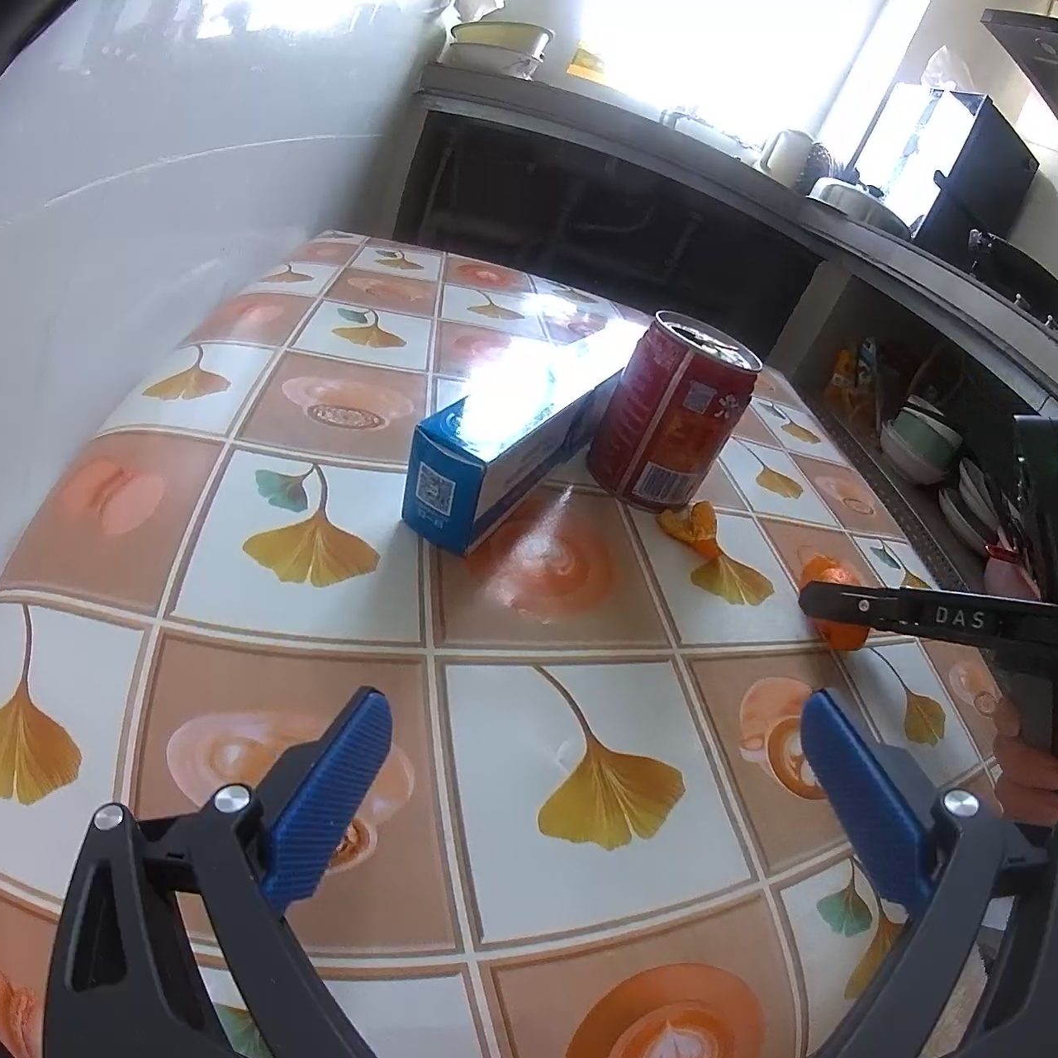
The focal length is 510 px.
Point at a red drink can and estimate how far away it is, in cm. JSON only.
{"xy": [679, 400], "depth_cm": 22.1}
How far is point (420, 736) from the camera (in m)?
0.141
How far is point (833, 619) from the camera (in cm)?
22.6
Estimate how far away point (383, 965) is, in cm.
8.9
